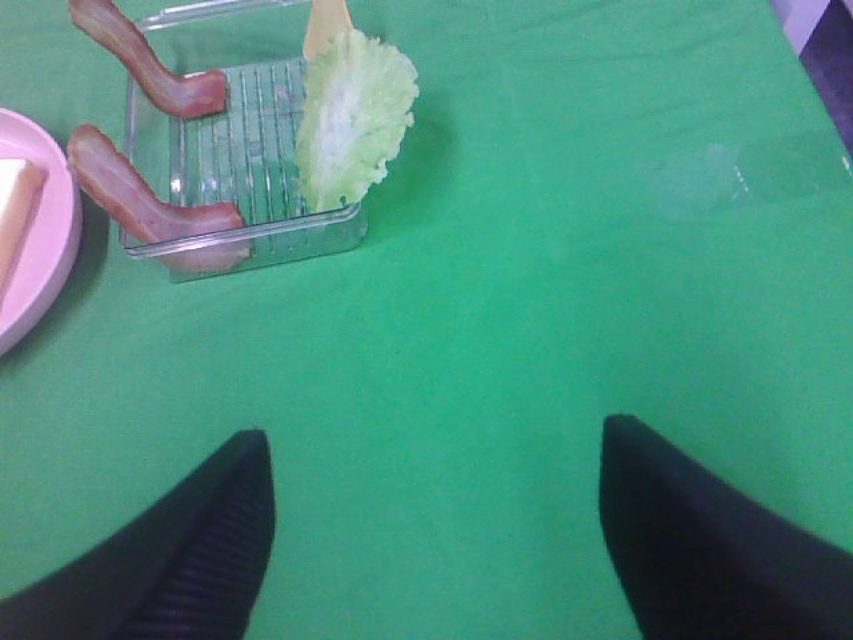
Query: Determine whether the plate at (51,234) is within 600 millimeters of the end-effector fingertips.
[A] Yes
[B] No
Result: A
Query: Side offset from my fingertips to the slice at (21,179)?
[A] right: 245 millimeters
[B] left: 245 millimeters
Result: B
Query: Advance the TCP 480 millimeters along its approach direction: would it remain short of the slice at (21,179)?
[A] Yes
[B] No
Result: B
